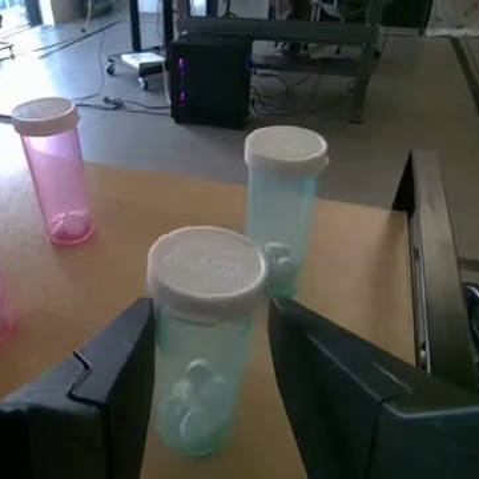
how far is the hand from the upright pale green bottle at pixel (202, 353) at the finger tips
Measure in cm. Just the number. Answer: 1.4
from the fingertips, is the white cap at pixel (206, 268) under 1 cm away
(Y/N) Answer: N.
